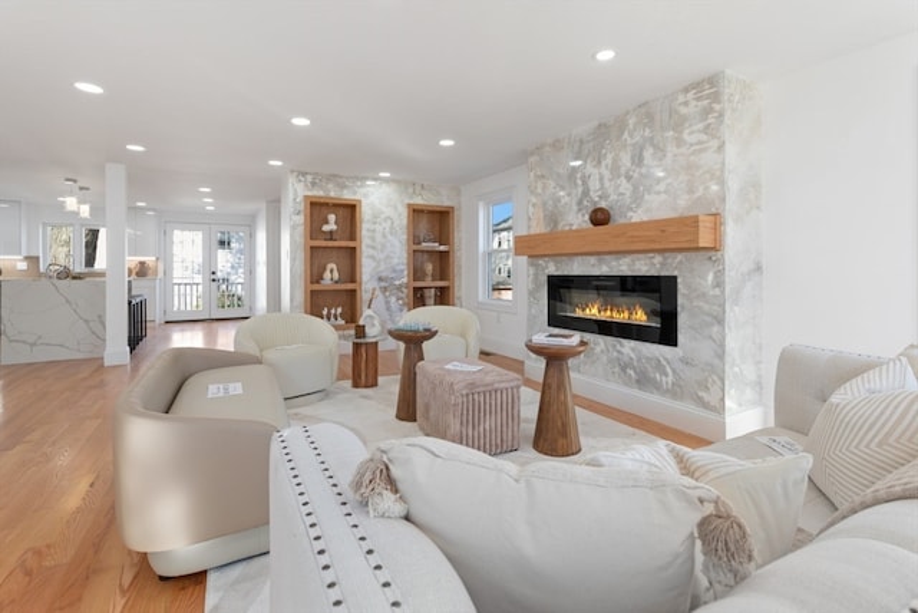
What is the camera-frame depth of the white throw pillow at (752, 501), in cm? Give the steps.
Edge pixels: (674, 457), (812, 458)
Actual size parallel to the image plane ≈ 24.0 cm
Size in the image = √((812 − 674)² + (458 − 457)²) = 138 px
Focal length ≈ 440 px
Distance from the camera = focal length × actual size ÷ size in the image = 440 × 24.0 ÷ 138 = 76.5 cm
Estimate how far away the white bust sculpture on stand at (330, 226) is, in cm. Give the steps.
Edge pixels: (332, 213), (327, 240)
Actual size parallel to the image plane ≈ 37.8 cm
Size in the image = √((332 − 327)² + (240 − 213)²) = 27 px
Distance from the camera = focal length × actual size ÷ size in the image = 440 × 37.8 ÷ 27 = 616.0 cm
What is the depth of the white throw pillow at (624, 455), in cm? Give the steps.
Edge pixels: (580, 460), (680, 471)
Actual size parallel to the image plane ≈ 18.8 cm
Size in the image = √((680 − 580)² + (471 − 460)²) = 101 px
Distance from the camera = focal length × actual size ÷ size in the image = 440 × 18.8 ÷ 101 = 81.9 cm
